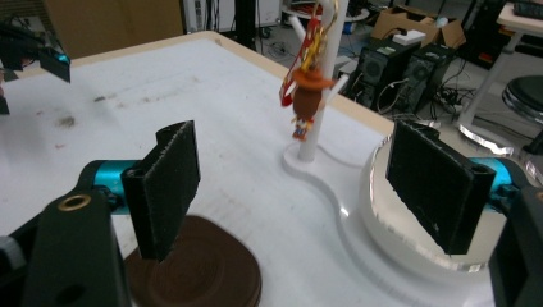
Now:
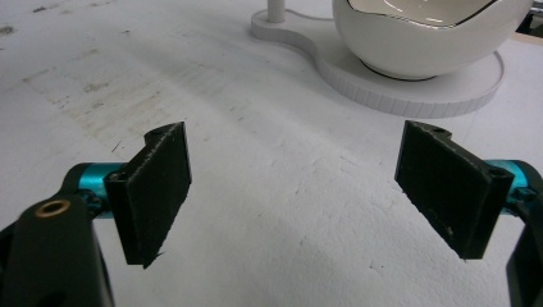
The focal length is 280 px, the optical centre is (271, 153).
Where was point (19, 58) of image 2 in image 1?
[75, 160]
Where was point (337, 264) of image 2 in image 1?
out of view
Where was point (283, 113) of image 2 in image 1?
[299, 283]
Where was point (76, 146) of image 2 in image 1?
hidden
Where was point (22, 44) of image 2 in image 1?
[80, 142]
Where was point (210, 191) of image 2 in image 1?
out of view
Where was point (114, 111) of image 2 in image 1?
hidden
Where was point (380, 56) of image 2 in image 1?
[396, 257]
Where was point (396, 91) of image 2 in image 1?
[407, 283]
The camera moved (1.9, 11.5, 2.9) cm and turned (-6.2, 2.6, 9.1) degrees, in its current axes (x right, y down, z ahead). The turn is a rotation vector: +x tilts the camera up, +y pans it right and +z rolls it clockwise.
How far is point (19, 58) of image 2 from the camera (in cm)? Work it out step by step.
Match in image 1: (75, 160)
Lens distortion: small
Without the rotation = (75, 160) rotated by (6.2, -2.6, -9.1) degrees = (57, 162)
Shift in y = 162 - 58 = 104 px
Pixels from centre = 162 - 153 = 9 px
Depth = (focal length * move down - pixels from centre * move ahead) / shift = (280 * 11.5 - 9 * 2.9) / 104 = (3220 - 26.1) / 104 = 3193.9 / 104 = 30.7 cm
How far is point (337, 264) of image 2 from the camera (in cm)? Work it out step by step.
Match in image 1: out of view, so can't triangulate
Estimated depth ~ 14.5 cm
